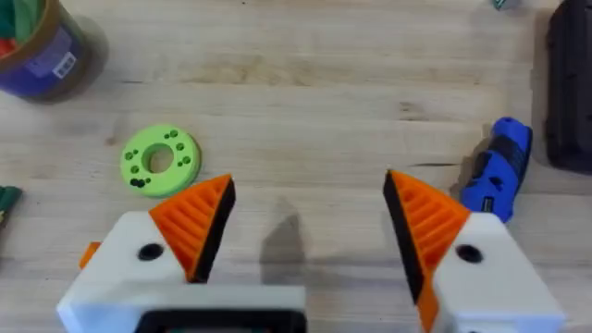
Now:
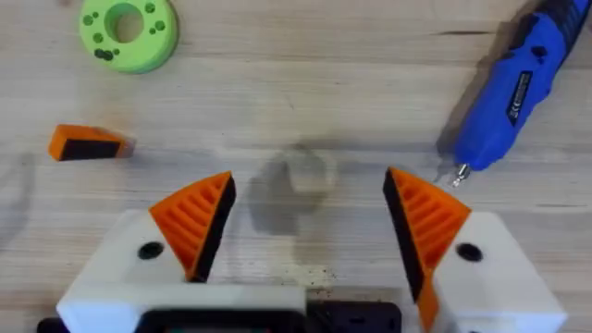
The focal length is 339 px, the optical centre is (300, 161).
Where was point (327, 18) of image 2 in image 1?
[322, 154]
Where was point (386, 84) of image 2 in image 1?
[373, 206]
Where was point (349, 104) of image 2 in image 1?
[342, 223]
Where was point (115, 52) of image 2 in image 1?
[147, 180]
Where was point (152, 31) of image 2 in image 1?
[179, 164]
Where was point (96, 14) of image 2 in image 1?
[136, 151]
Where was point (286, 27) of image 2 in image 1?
[288, 160]
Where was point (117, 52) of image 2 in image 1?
[149, 180]
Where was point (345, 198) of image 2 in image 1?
[343, 313]
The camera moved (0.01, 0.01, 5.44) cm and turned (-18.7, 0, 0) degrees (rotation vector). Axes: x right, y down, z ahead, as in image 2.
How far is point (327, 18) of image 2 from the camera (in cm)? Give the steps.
In image 1: (322, 154)
Lens distortion: small
Without the rotation = (322, 154) rotated by (18.7, 0, 0) degrees = (323, 38)
Shift in y = 38 − 18 = 20 px
Pixels from centre = 38 − 161 = -123 px
Depth = (focal length × move down − pixels from centre × move ahead) / shift = (339 × 0.01 − (-123) × 5.44) / 20 = (3.39 − (-669.12)) / 20 = 672.51 / 20 = 33.6 cm
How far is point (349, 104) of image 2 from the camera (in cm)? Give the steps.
In image 1: (342, 223)
Lens distortion: small
Without the rotation = (342, 223) rotated by (18.7, 0, 0) degrees = (342, 111)
Shift in x = 342 − 349 = -7 px, too small to triangulate
Depth by eye ≈ 34.6 cm
